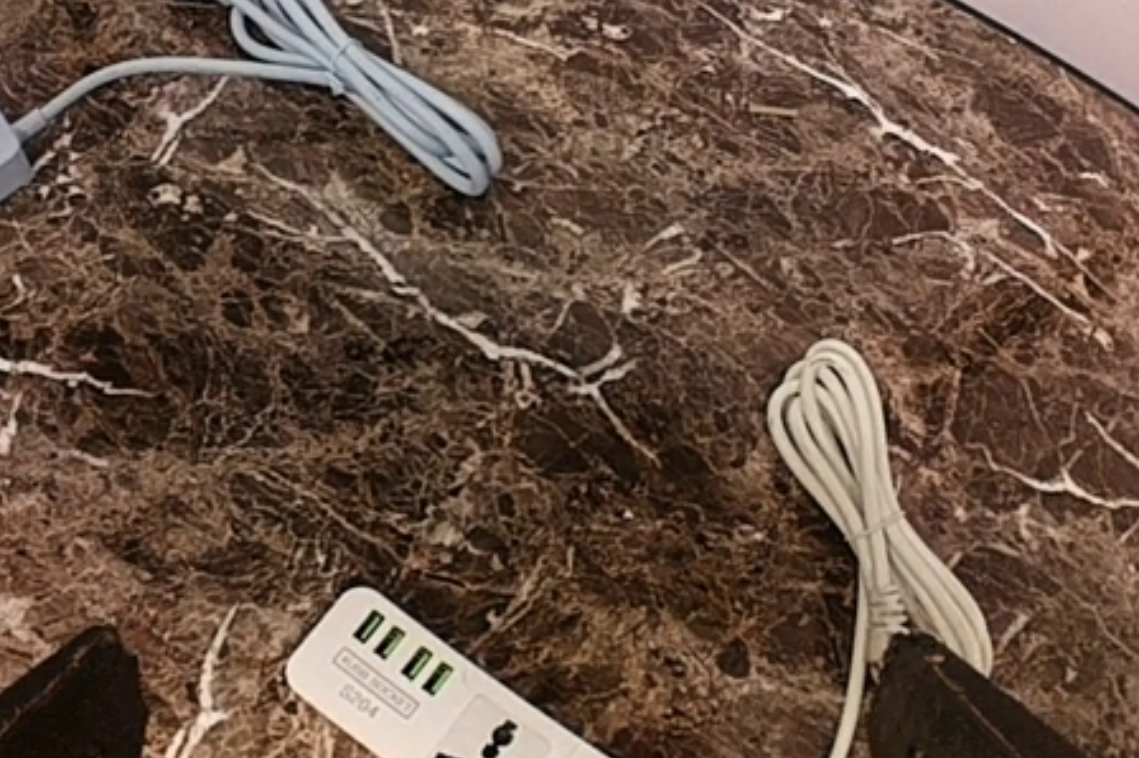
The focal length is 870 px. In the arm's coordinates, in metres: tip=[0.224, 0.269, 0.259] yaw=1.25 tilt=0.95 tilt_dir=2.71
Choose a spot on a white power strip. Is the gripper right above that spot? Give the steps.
White power strip: at (438, 718)
Spot straight below the gripper: (416, 687)
Gap right in the image ≈ 0.008 m
Gap up in the image ≈ -0.011 m
Image right, in the arm's axes = (cos(yaw), sin(yaw)) = (cos(1.25), sin(1.25)) = (0.315, 0.949)
Image up, in the arm's axes = (-sin(yaw), cos(yaw)) = (-0.949, 0.315)
Move = gap right × image right + gap up × image up = 0.008 × (0.315, 0.949) + (-0.011) × (-0.949, 0.315) = (0.013, 0.004) m
New position = tip + move = (0.224, 0.269) + (0.013, 0.004) = (0.237, 0.273) m
Length of the move = √(0.013² + 0.004²) = 0.014 m
Lined up (within 0.02 m)? 0.014 < 0.02, so yes
